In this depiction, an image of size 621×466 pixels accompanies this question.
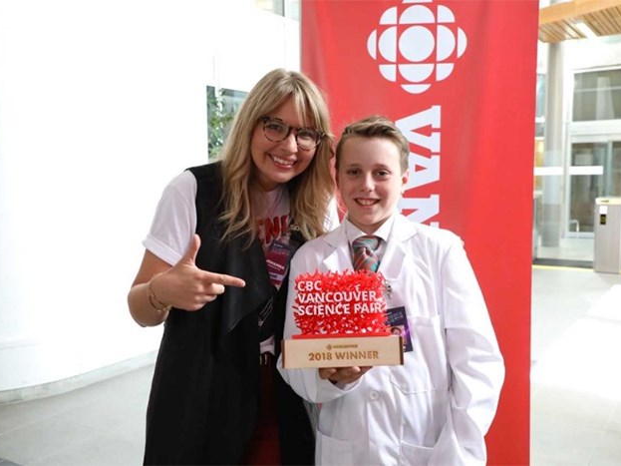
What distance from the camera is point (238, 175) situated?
175cm

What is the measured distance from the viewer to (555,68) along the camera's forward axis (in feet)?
29.9

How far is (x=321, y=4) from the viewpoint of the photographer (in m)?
2.63

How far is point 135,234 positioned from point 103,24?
1.66 metres

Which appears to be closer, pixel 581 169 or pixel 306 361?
pixel 306 361

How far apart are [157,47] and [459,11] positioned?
3.26 metres

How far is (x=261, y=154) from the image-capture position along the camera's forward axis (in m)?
1.74

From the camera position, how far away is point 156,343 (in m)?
5.21

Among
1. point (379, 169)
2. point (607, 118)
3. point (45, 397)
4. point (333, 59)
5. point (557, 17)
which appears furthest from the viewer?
point (607, 118)

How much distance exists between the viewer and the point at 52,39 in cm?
433

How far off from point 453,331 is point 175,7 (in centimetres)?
459

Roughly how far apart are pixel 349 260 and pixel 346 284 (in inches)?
9.5

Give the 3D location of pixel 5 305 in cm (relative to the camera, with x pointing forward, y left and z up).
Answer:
(436, 221, -53)

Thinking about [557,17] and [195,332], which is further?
[557,17]

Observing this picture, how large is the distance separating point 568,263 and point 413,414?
28.1ft

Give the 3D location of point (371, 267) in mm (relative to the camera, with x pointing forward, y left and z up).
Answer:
(1626, -166, -95)

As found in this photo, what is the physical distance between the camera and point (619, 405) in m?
4.28

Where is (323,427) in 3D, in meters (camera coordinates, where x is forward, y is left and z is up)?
(1.66, -0.04, -0.54)

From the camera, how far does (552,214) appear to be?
9.91 m

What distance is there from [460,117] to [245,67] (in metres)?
4.93

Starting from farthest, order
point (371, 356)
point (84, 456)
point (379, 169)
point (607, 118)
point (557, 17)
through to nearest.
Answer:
point (607, 118), point (557, 17), point (84, 456), point (379, 169), point (371, 356)

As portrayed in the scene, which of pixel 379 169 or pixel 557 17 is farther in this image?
pixel 557 17

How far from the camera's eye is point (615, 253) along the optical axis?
8.14m
